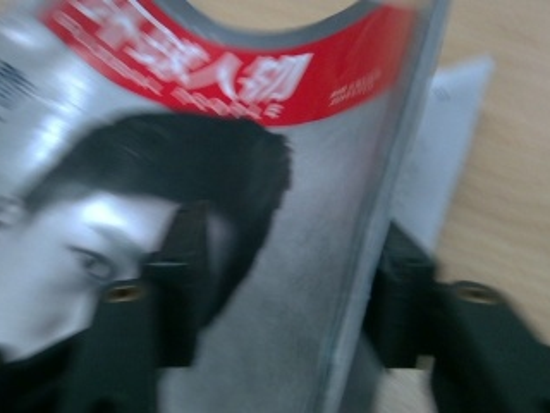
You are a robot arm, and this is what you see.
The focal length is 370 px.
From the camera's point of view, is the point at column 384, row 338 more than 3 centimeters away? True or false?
true

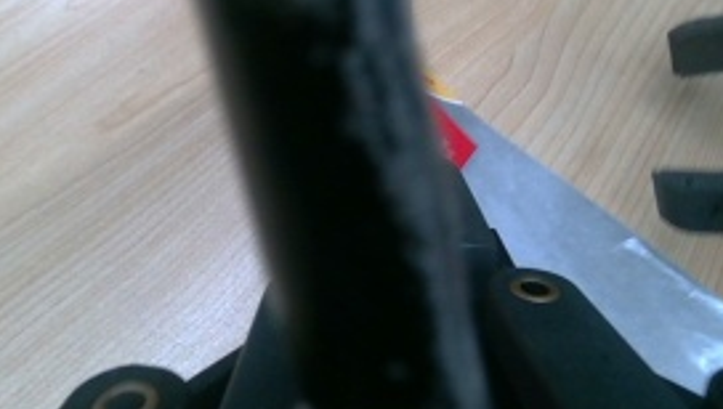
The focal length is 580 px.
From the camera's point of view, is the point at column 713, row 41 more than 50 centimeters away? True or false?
false

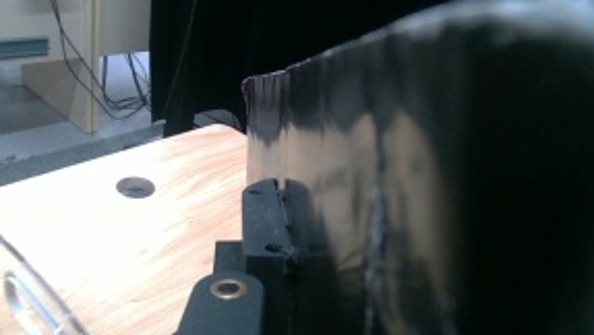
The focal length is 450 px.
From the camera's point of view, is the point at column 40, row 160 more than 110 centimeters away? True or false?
true

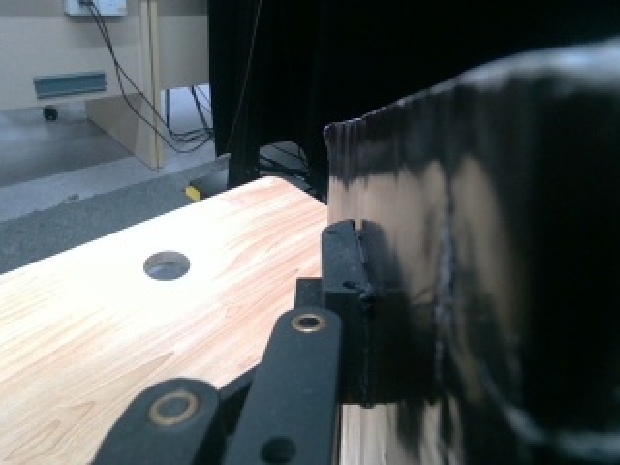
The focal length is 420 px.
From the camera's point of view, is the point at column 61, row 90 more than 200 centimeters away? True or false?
false

